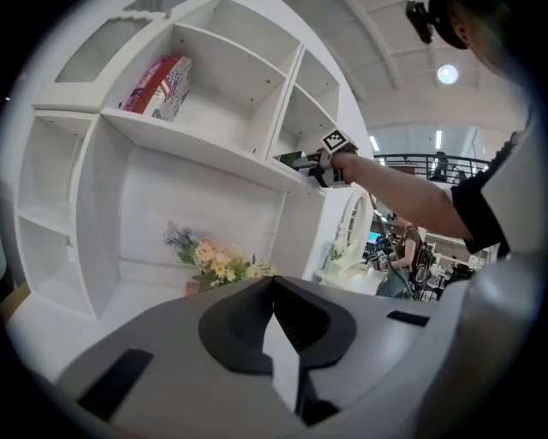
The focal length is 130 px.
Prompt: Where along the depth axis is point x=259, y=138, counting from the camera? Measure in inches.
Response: About 13.6in from the camera.

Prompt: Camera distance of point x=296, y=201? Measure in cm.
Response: Close to 61.7cm.

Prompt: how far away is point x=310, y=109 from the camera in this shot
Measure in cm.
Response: It's roughly 41.9cm from the lens.

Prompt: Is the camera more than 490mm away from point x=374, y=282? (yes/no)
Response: Yes.

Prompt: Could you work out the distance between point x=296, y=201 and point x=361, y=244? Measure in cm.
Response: 151.4cm

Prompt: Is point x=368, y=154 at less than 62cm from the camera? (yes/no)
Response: No.

